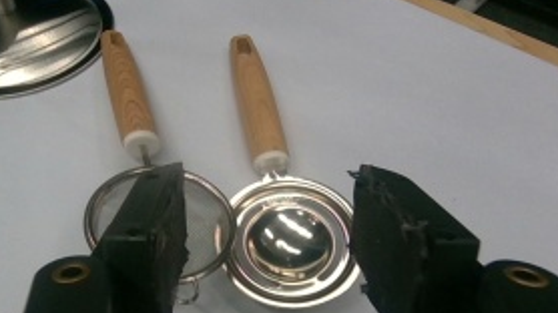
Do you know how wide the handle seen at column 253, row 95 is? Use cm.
2.2 centimeters
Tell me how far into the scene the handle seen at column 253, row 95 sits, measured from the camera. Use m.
0.266 meters
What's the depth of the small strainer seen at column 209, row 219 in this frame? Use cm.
22.3 centimeters
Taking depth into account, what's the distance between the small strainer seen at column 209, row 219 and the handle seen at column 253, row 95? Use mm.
88 millimeters
